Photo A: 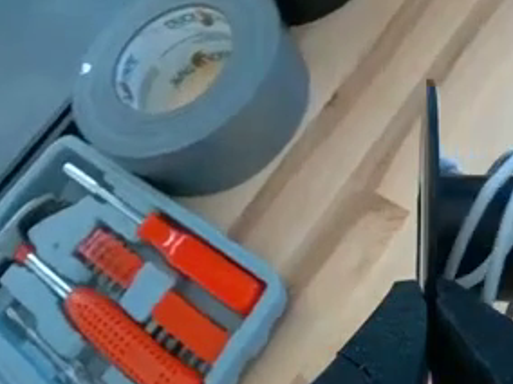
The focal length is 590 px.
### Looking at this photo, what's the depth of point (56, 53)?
198.3 centimetres

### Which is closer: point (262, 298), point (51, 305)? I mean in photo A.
Point (262, 298)

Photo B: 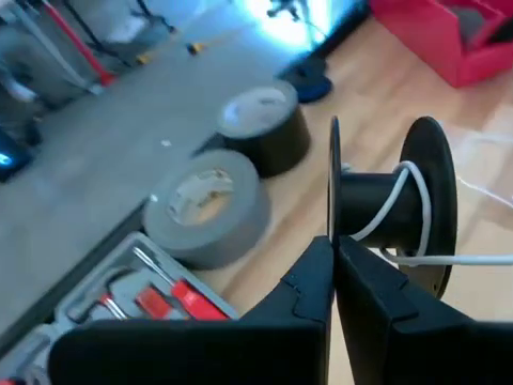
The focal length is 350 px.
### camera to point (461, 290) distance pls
27.9 centimetres

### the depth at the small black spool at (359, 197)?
12.3 centimetres

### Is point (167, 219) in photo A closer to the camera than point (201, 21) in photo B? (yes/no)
Yes

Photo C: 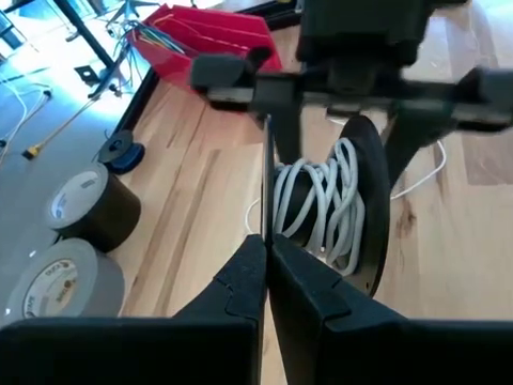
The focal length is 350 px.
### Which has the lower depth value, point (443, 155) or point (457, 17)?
Point (443, 155)

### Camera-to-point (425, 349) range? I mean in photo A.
7.7 centimetres

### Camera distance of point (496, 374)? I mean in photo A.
6.3 centimetres

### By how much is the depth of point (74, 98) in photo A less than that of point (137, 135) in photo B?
190.8 centimetres

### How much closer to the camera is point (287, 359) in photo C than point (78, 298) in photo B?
31.9 centimetres

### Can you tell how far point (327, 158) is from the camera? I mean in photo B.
43.0 centimetres

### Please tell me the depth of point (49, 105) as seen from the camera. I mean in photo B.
299.1 centimetres

